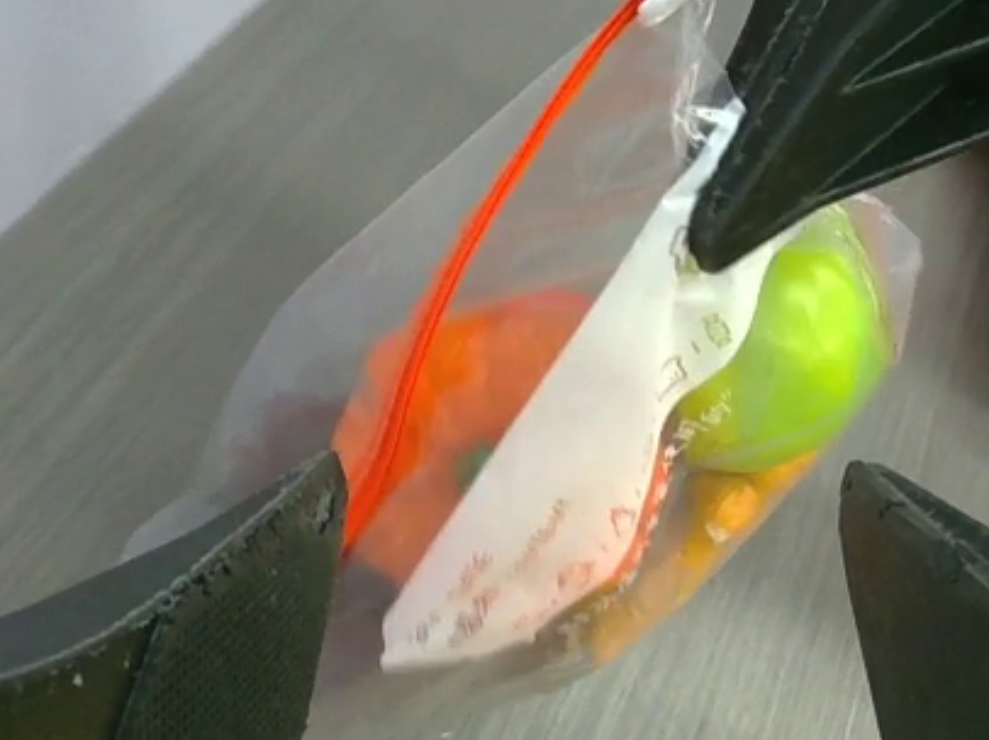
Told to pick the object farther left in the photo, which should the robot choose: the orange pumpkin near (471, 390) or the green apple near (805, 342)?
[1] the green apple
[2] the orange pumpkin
2
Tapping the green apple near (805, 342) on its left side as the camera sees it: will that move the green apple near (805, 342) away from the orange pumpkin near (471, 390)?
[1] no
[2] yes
2
